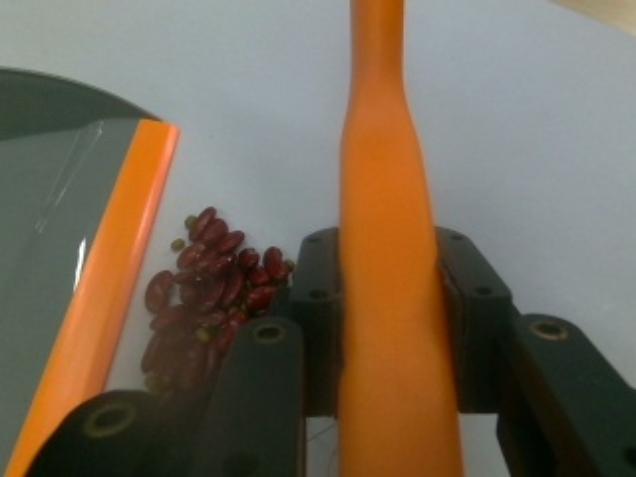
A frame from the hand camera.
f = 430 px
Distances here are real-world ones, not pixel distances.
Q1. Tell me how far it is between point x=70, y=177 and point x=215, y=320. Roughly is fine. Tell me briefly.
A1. Close to 4 in.

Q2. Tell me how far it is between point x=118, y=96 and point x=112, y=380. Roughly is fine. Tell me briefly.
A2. Close to 6 in.

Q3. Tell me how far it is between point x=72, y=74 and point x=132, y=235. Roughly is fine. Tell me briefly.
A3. Close to 4 in.

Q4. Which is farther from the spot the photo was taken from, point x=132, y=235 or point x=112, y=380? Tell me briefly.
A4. Point x=132, y=235.

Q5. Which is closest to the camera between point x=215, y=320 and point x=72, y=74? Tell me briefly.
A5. Point x=215, y=320.

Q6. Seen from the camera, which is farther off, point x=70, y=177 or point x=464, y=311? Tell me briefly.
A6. Looks like point x=70, y=177.

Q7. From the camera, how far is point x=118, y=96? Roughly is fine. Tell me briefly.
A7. 9 in.

